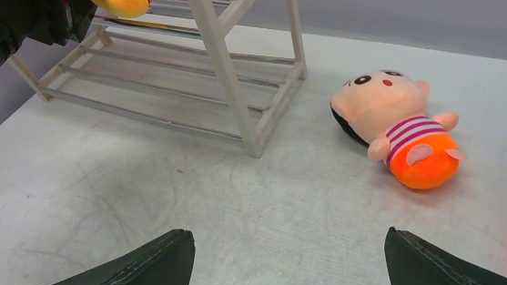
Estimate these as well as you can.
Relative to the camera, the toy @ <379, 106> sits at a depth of 0.418m.
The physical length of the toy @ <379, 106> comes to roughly 0.163m.
